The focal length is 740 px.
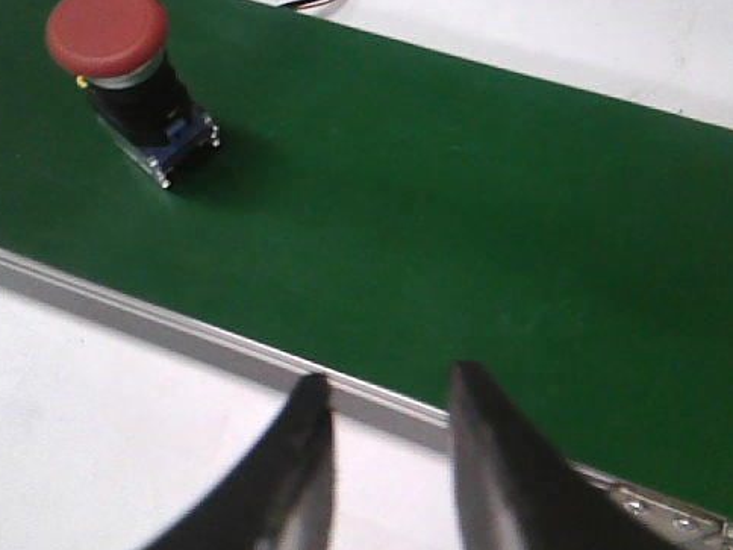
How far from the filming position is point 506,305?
270 millimetres

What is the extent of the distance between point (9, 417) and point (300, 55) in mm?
205

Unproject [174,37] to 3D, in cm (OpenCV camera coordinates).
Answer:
(-8.6, -10.7, 33.2)

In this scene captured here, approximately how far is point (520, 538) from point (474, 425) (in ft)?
0.08

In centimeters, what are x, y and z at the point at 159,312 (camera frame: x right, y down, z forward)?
(-7.7, 1.4, 28.1)

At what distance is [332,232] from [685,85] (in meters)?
0.22

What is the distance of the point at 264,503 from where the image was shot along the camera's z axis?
0.262ft

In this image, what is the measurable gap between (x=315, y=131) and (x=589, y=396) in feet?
0.49

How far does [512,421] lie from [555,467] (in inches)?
0.43

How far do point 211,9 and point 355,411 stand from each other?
19.2cm

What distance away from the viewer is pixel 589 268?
0.27 metres

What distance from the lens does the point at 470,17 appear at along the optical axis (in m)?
0.41

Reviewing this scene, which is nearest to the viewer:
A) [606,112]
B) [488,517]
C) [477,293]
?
[488,517]

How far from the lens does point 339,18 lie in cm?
41.6

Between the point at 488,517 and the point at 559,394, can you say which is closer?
the point at 488,517

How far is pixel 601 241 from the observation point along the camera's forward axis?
0.909ft

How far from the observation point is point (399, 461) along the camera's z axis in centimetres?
32.0

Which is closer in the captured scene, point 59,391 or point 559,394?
point 559,394

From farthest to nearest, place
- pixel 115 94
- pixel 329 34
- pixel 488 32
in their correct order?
1. pixel 488 32
2. pixel 329 34
3. pixel 115 94

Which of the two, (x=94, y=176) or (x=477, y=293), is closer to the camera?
(x=477, y=293)

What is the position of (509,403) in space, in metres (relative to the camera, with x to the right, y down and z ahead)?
(0.019, 0.017, 0.099)

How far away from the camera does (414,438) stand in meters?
0.32

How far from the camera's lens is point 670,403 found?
25.2cm
